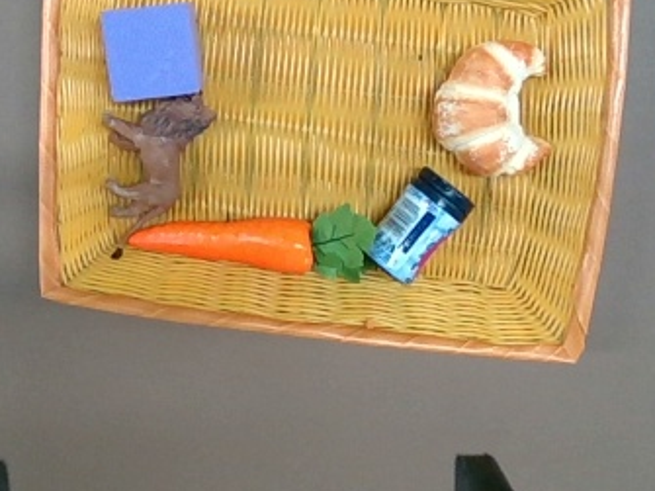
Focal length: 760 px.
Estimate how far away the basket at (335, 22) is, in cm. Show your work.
Physical span ≈ 39.4 cm
Edge pixels: (41, 98), (614, 159)
Span in pixels = √((614 - 41)² + (159 - 98)²) = 576 px
Distance from the camera = focal length · physical span / span in pixels = 760 · 39.4 / 576 = 52.0 cm
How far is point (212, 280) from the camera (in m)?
0.57
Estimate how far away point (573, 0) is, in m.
0.53
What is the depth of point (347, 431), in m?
0.61
